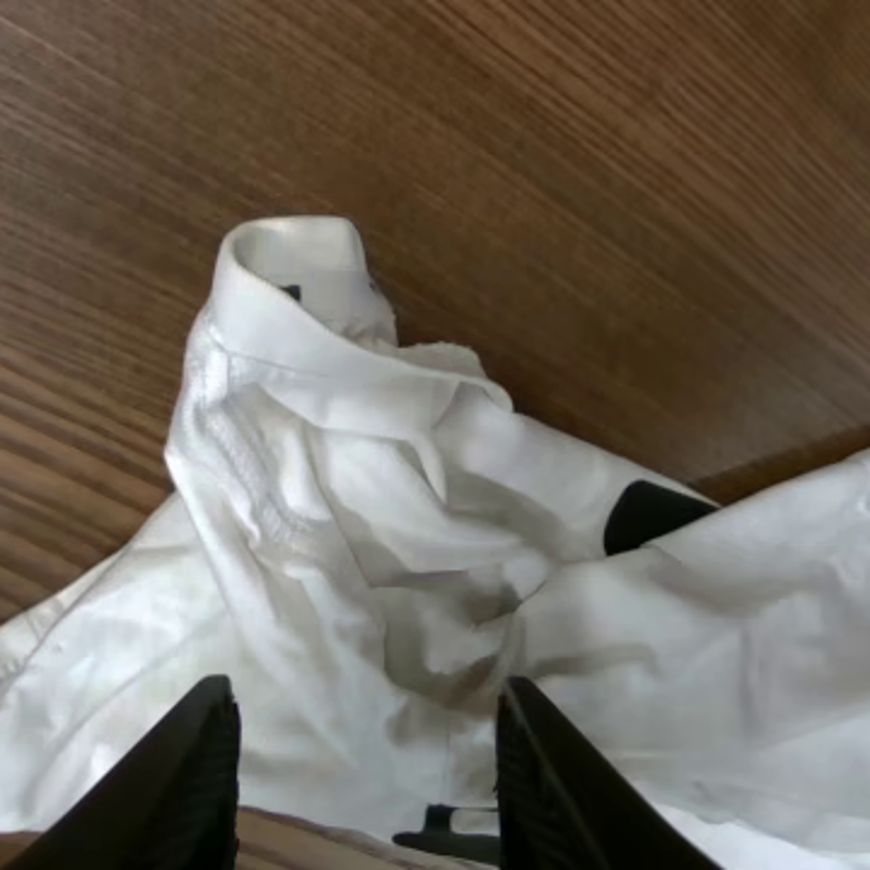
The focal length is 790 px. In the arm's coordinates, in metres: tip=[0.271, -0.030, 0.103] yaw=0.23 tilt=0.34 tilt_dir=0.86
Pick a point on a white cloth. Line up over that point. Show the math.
White cloth: pixel (363, 569)
Where the gripper would land: (261, 484)
Gap right in the image ≈ 0.026 m
Gap up in the image ≈ -0.027 m
Image right, in the arm's axes = (cos(yaw), sin(yaw)) = (cos(0.23), sin(0.23)) = (0.974, 0.228)
Image up, in the arm's axes = (-sin(yaw), cos(yaw)) = (-0.228, 0.974)
Move = gap right × image right + gap up × image up = 0.026 × (0.974, 0.228) + (-0.027) × (-0.228, 0.974) = (0.031, -0.020) m
Goal = tip + move = (0.271, -0.030) + (0.031, -0.020) = (0.302, -0.050) m
Distance to move = √(0.031² + (-0.020)²) = 0.037 m
Lined up before moving (within 0.02 m)? 0.037 ≥ 0.02, so no
